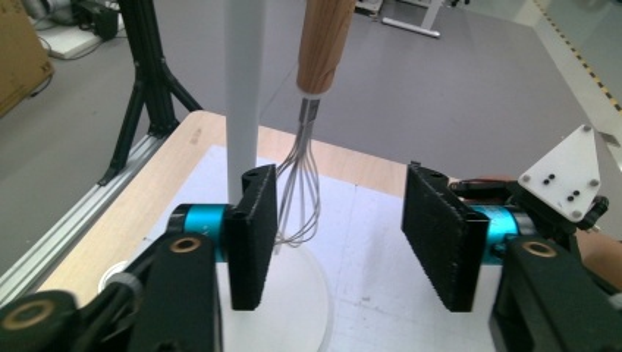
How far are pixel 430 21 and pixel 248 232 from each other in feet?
9.862

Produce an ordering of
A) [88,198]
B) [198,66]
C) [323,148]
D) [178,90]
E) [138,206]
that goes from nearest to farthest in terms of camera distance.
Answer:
[138,206]
[323,148]
[88,198]
[178,90]
[198,66]

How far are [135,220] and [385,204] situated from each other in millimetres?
365

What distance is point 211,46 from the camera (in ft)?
6.502

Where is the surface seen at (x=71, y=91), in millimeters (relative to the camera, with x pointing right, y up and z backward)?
(-1152, 406, -1516)

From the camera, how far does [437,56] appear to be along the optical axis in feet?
7.625

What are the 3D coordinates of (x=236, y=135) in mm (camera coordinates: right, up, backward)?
(-43, 23, -184)

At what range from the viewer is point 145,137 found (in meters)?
1.353

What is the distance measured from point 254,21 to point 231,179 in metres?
0.104

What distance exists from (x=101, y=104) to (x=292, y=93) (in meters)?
0.924

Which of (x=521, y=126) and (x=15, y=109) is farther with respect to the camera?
(x=521, y=126)

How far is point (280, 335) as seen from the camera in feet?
1.127

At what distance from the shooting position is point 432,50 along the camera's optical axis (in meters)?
2.386

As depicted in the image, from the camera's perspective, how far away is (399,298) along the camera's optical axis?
1.335ft

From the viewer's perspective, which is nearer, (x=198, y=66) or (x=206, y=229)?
(x=206, y=229)

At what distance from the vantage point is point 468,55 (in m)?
2.435

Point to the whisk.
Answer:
(311, 116)

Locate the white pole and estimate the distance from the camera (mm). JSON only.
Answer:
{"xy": [242, 88], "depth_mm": 163}

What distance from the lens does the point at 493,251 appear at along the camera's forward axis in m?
0.077
